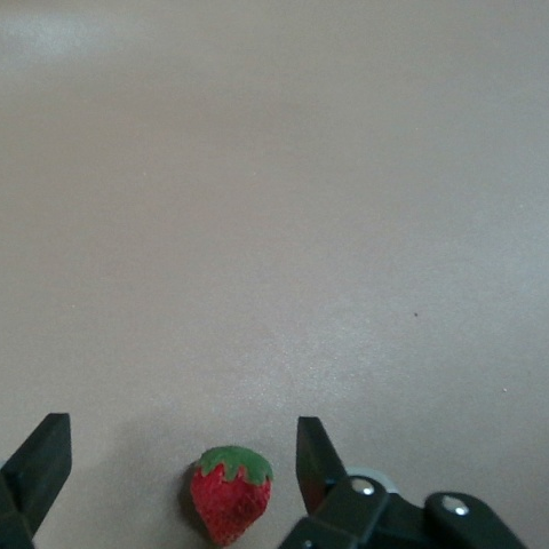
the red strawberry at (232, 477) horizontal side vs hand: right
